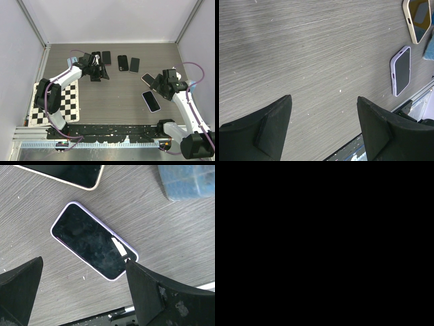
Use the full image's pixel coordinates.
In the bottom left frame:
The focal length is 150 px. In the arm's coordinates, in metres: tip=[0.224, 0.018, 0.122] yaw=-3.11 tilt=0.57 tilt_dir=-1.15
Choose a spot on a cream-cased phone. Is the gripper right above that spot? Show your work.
Cream-cased phone: at (67, 171)
Where the gripper would land: (98, 234)
Gap right in the picture ≈ -0.050 m
Gap up in the picture ≈ 0.096 m
Picture right, in the arm's axes = (cos(yaw), sin(yaw)) = (cos(-3.11), sin(-3.11)) = (-1.000, -0.032)
Picture up, in the arm's axes = (-sin(yaw), cos(yaw)) = (0.032, -1.000)
Move = gap right · picture right + gap up · picture up = -0.050 · (-1.000, -0.032) + 0.096 · (0.032, -1.000) = (0.053, -0.094) m
Goal = tip + move = (0.224, 0.018) + (0.053, -0.094) = (0.277, -0.076) m
Distance to move = √(0.053² + (-0.094)²) = 0.108 m
Lined up (within 0.02 m)? 0.108 ≥ 0.02, so no
